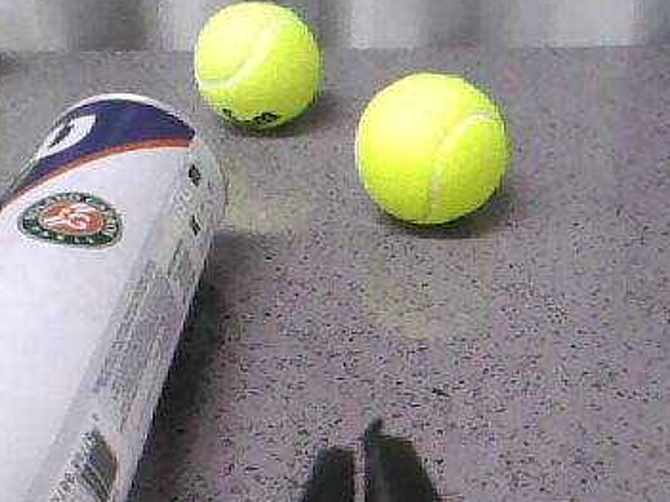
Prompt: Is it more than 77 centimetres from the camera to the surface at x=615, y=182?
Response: Nope.

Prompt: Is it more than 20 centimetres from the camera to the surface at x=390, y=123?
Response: Yep.

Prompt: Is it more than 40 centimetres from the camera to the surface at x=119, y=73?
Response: Yep.

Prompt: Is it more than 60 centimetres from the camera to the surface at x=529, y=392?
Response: Nope.

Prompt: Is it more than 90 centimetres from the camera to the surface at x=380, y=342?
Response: Nope.

